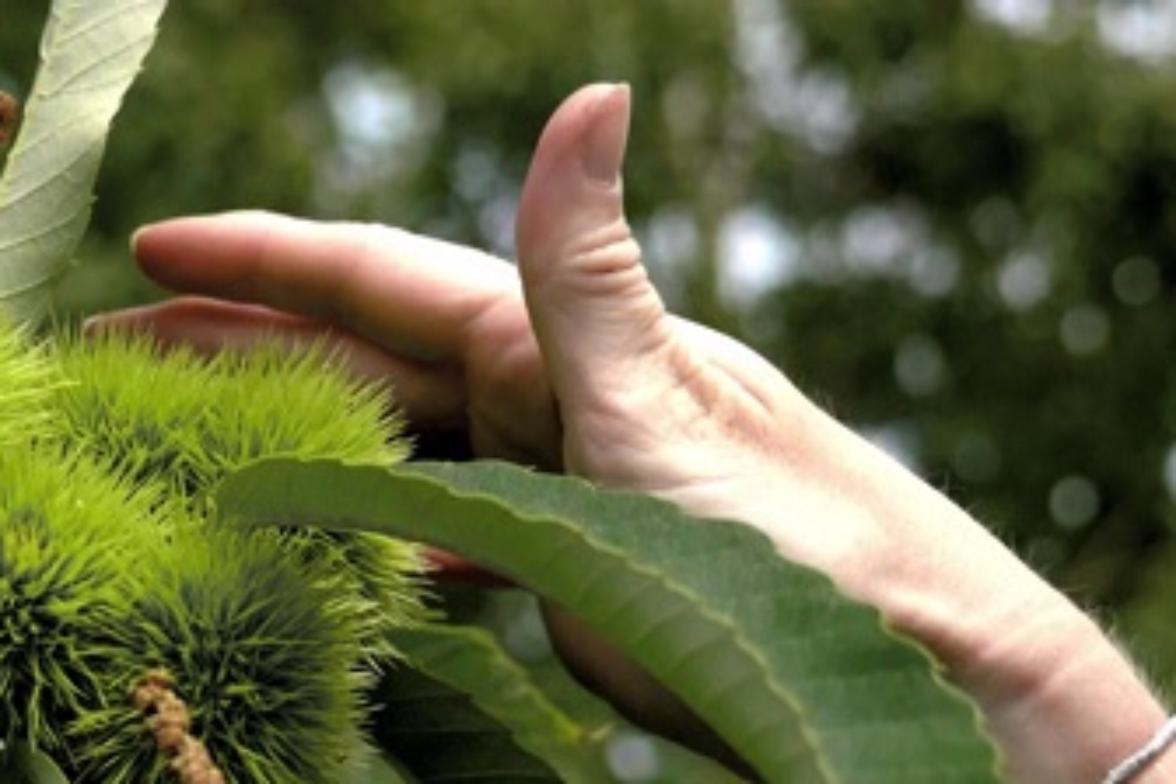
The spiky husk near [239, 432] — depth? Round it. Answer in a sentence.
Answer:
I'd estimate 23 inches.
